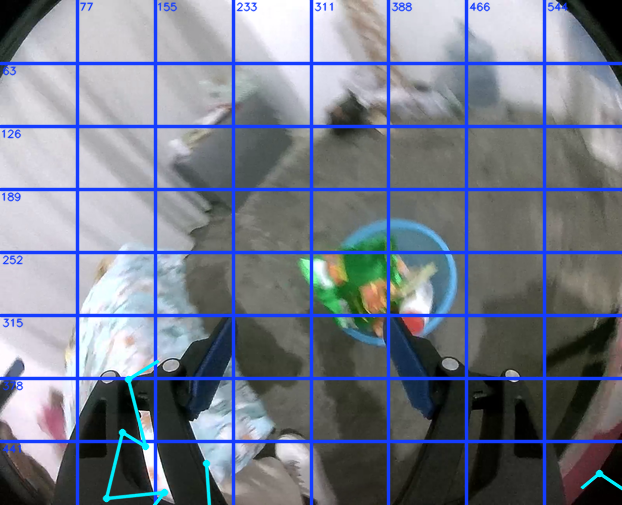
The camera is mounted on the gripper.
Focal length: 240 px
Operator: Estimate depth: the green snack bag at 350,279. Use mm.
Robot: 467 mm.
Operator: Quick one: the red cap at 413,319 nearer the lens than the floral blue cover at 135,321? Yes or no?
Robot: No.
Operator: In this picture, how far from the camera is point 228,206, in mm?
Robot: 1219 mm.
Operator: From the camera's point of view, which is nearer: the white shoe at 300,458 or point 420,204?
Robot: The white shoe at 300,458.
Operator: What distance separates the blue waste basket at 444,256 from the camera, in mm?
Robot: 398 mm.
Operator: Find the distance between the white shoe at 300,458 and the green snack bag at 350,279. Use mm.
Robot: 478 mm.
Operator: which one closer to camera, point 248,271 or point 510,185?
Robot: Point 510,185.
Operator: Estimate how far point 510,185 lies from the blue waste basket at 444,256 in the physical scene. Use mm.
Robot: 544 mm.
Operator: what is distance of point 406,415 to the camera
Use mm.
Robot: 466 mm.
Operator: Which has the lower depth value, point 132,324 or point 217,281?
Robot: Point 132,324.
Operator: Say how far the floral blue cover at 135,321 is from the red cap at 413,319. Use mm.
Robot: 452 mm.
